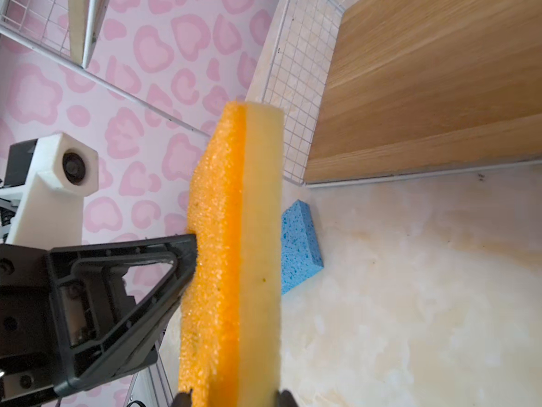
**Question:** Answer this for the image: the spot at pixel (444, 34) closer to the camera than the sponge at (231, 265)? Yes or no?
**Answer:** no

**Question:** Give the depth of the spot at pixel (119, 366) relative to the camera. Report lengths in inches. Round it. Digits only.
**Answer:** 6

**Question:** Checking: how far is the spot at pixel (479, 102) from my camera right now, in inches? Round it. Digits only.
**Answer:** 9

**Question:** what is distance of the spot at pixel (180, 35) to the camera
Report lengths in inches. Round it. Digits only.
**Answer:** 23

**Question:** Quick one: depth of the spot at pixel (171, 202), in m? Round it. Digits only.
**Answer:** 0.63

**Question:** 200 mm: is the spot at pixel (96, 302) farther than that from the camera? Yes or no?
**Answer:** no

